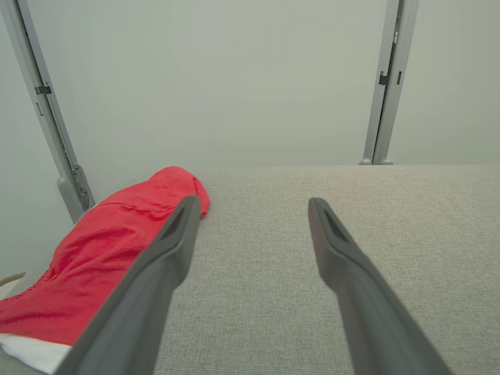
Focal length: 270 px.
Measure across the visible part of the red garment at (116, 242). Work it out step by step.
Real size ≈ 25.5 cm
Opposite edges: (21, 335), (188, 172)
Size in the image = √((188 - 21)² + (335 - 172)²) = 233 px
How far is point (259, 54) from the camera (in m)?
0.75
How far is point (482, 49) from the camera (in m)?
0.71
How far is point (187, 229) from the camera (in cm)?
8.7
